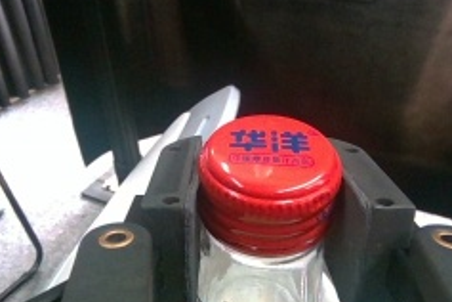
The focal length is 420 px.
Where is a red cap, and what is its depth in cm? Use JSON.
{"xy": [269, 165], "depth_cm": 8.9}
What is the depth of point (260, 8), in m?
1.214
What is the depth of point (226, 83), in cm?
139.4
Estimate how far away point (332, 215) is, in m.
0.093
